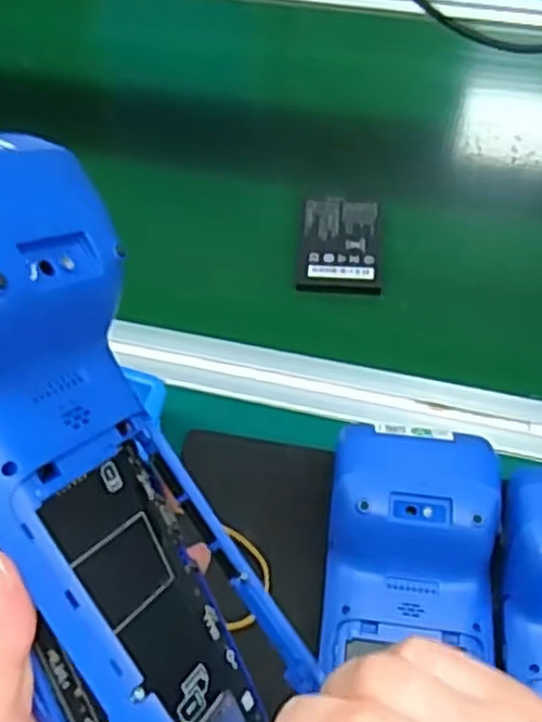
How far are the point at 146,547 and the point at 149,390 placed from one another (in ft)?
0.555

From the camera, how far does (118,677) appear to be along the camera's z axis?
0.210 metres

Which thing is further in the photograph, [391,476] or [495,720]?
[391,476]

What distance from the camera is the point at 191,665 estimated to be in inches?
10.40

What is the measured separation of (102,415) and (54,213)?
0.065 m

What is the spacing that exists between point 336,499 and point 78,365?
190 millimetres

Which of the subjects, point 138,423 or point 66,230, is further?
point 138,423

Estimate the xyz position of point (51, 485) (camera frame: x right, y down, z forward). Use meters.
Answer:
(-0.063, 0.036, 0.222)

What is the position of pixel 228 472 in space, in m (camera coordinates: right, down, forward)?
(-0.025, 0.064, 0.447)

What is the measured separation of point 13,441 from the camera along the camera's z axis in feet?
0.710

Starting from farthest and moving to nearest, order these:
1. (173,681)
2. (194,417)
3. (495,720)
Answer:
1. (194,417)
2. (173,681)
3. (495,720)

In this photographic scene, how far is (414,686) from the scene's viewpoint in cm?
21.6

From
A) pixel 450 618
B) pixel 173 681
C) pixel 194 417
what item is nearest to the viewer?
pixel 173 681

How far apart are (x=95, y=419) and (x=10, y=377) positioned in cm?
3.3

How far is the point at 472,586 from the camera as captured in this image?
0.385 meters

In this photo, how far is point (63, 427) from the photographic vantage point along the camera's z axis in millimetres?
232

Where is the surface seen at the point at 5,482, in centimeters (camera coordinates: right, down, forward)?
(-7.3, 3.3, 21.1)

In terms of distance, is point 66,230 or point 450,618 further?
point 450,618

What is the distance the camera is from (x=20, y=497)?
0.213 meters

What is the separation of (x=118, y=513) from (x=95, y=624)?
5.1 centimetres

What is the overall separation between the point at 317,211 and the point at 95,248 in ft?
1.145

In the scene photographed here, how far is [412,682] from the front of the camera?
0.217m

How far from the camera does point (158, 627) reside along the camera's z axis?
0.845 ft
